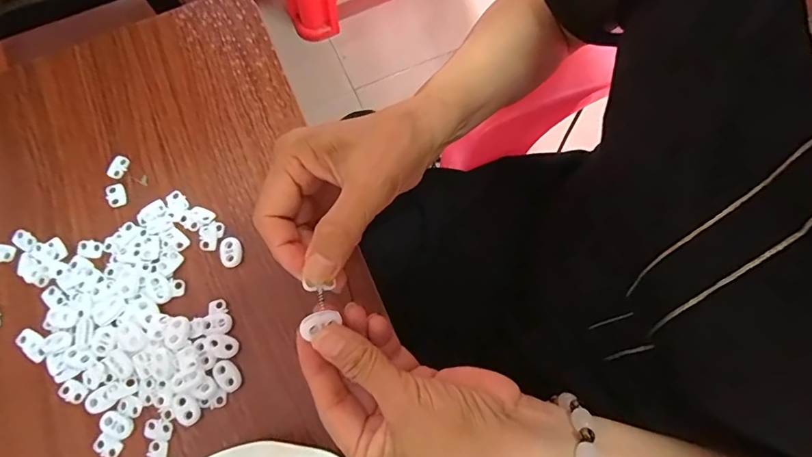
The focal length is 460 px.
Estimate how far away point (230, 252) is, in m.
0.341
